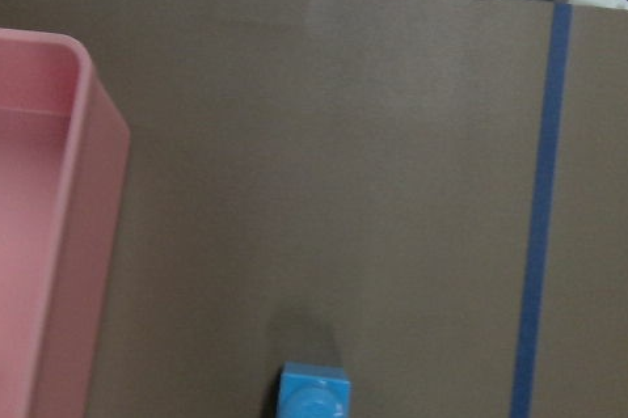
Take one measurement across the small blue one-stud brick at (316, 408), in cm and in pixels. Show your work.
Actual size ≈ 3.0 cm
Endpoints: (278, 405), (346, 412)
Size in pixels = sqrt((346 - 278)^2 + (412 - 405)^2) = 68 px
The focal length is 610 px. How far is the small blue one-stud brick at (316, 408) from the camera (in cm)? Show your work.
Distance = focal length * actual size / size in pixels = 610 * 3.0 / 68 = 26.9 cm
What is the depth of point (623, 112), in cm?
32.6
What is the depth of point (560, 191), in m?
0.32
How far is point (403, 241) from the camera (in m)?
0.32
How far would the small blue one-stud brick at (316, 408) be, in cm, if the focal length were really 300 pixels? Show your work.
Distance = focal length * actual size / size in pixels = 300 * 3.0 / 68 = 13.2 cm
